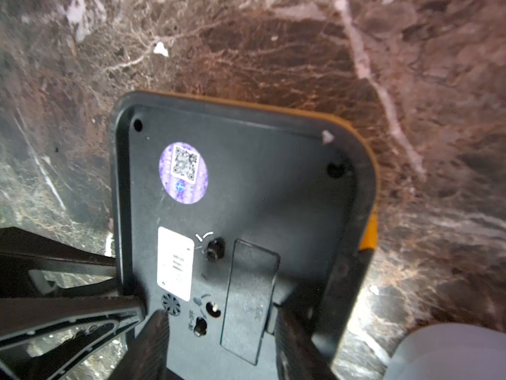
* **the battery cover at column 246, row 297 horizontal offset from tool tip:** 11 millimeters to the right
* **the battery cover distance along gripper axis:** 6 millimeters
